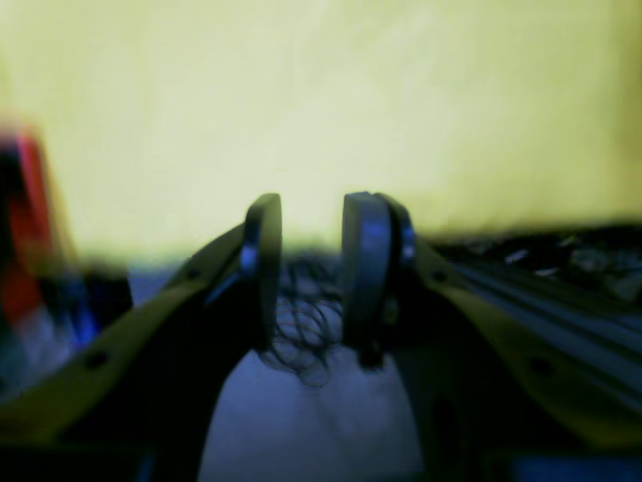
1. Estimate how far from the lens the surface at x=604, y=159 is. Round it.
20 centimetres
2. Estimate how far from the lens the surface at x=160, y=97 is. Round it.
16 centimetres
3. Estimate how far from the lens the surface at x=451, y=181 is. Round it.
19 centimetres
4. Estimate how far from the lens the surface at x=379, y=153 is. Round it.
18 centimetres
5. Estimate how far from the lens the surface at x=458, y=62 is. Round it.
18 centimetres
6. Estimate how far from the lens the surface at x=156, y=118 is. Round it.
17 centimetres
